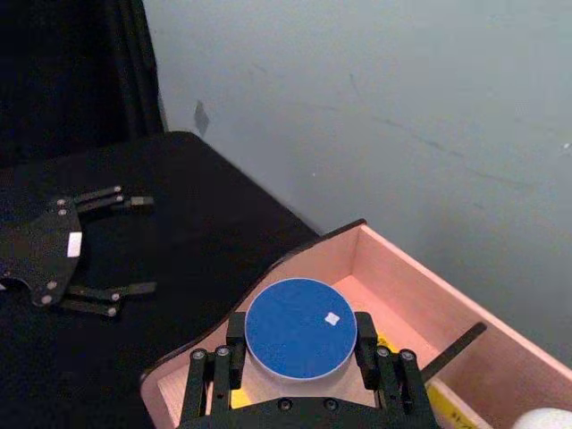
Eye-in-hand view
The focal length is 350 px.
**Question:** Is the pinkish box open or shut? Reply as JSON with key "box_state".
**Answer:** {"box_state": "open"}

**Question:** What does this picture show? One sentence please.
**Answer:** A black gripper holds a round object with a blue top above an open pinkish box on a black surface.

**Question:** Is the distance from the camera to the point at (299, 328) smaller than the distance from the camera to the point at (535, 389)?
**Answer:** yes

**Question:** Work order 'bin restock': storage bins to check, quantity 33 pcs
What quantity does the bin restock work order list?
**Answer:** 33 pcs

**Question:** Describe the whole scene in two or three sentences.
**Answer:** A black two-fingered gripper at the bottom of the view is holding a round object with a blue top and a white rim, over a pinkish open box with some yellow items inside. Another black gripper rests over the black surface on the left. A pale grey-blue wall fills the upper right, and dark material hangs at the upper left.

